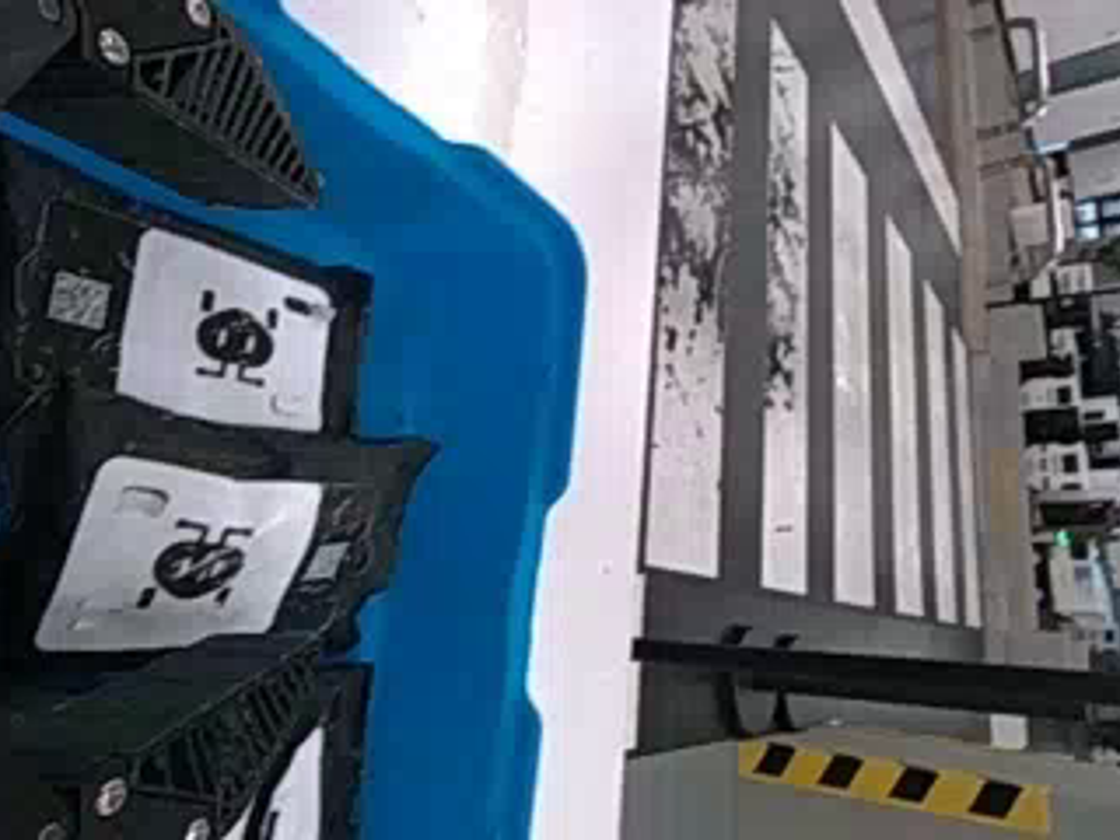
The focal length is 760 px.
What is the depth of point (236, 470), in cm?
23.0
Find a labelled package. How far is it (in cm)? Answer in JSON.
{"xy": [201, 530], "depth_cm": 22.3}
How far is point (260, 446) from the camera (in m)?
0.24
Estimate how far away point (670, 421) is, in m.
2.05
